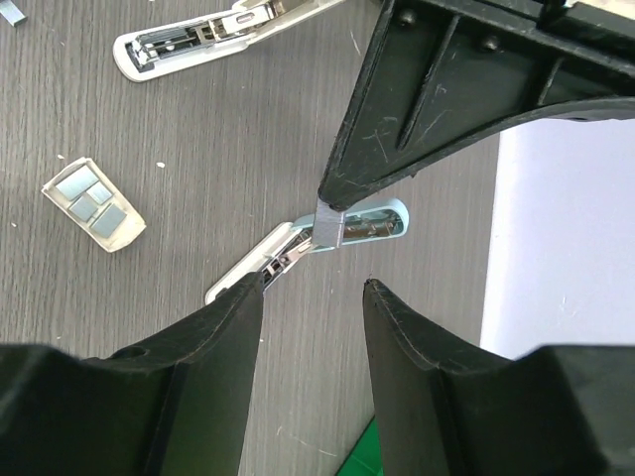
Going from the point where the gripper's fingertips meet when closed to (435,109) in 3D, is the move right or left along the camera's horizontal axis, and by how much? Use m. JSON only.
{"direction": "right", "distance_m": 0.046}

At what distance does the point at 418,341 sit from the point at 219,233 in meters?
0.26

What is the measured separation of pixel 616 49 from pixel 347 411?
1.331ft

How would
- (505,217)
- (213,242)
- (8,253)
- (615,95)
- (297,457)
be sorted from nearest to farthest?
(615,95)
(8,253)
(213,242)
(297,457)
(505,217)

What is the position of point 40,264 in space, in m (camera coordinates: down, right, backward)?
(0.017, -0.175, -0.241)

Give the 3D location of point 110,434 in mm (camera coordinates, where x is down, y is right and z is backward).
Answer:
(24, -26, -47)

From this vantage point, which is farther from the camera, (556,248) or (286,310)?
(556,248)

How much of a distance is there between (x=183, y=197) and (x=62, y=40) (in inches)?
4.82

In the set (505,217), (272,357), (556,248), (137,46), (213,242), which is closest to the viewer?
(137,46)

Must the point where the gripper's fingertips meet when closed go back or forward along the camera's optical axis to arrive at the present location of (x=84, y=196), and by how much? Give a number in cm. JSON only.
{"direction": "forward", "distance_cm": 9.9}

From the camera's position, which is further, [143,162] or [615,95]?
[143,162]

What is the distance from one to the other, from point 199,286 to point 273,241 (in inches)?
2.82

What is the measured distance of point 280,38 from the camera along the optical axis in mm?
340

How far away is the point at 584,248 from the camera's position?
1.810ft

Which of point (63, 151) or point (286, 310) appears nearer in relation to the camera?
point (63, 151)

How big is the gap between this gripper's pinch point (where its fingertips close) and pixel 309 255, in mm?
230

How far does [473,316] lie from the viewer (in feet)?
1.96

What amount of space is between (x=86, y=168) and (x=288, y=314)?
0.21 metres

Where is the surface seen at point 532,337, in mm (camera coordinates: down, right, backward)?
(155, 331, -598)

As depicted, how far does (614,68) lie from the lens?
0.12m

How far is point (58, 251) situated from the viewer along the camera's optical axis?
0.25 m

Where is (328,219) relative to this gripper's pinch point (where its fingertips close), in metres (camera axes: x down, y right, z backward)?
(-0.026, 0.007, -0.015)

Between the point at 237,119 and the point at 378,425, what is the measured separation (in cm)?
27.3

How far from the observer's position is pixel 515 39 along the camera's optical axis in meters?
0.12

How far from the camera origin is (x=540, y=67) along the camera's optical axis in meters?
0.13

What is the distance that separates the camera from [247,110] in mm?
325

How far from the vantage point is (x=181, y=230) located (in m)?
0.30
